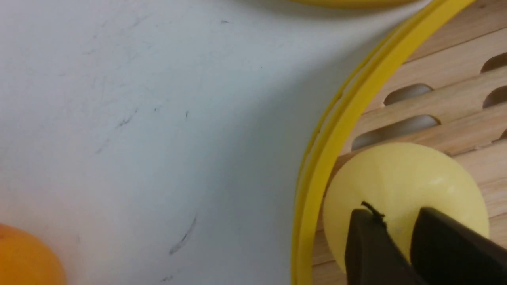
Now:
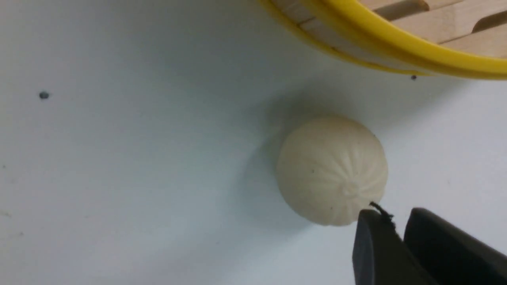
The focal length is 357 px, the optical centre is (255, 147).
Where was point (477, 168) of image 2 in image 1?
out of view
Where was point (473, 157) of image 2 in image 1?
out of view
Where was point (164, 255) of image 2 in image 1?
out of view
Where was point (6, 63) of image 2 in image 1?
out of view
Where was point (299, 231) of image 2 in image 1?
out of view
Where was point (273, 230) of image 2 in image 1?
out of view
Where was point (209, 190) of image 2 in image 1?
out of view
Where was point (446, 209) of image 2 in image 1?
out of view
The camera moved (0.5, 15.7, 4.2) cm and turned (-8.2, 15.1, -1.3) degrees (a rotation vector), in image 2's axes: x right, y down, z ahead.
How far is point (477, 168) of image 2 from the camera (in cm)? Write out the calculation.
Same point in image 1: out of view, so can't triangulate
Depth ≈ 20.2 cm
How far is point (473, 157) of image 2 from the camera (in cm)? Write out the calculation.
Same point in image 1: out of view, so can't triangulate
Depth ≈ 20.0 cm
